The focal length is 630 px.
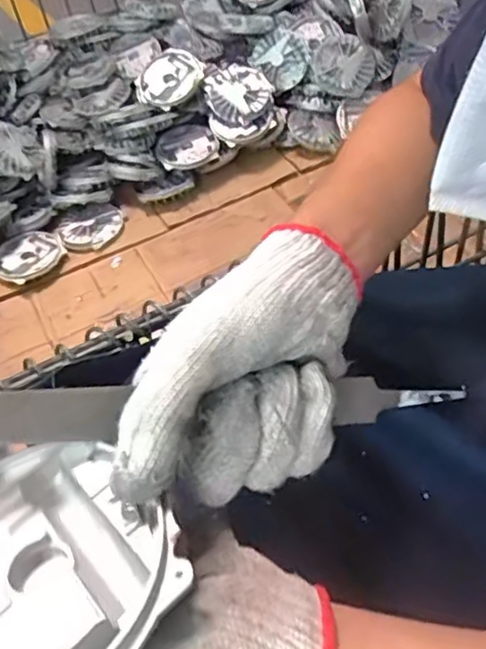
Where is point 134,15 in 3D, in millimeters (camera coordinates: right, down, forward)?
(-213, -606, 1182)

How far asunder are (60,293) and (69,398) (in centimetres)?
71.8

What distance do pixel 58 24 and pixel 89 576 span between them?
1.178 m

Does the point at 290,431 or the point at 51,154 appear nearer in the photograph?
the point at 290,431

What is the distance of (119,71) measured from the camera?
116.0cm

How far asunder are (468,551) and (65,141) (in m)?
0.930

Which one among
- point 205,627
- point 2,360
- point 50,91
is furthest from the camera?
point 50,91

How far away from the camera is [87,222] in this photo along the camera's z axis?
102.2cm

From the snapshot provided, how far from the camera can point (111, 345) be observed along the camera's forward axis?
1.576 ft

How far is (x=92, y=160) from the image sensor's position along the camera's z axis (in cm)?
108.4

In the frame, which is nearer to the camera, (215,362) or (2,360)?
(215,362)

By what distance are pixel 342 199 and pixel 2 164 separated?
804 millimetres

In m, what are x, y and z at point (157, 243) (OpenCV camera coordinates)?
(-0.139, -0.133, 1.018)

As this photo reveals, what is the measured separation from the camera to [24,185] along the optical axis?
1056mm

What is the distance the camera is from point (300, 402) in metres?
0.301

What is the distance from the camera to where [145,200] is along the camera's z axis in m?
1.035

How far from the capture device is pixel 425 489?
0.404m

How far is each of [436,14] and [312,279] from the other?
3.120 feet

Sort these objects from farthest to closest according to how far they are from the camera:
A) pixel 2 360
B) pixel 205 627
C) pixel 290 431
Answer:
1. pixel 2 360
2. pixel 290 431
3. pixel 205 627

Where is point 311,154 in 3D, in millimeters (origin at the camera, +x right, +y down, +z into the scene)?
(121, -298, 1084)

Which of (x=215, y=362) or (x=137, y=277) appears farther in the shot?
(x=137, y=277)

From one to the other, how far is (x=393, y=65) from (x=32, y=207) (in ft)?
2.215

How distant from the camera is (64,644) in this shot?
0.238 meters
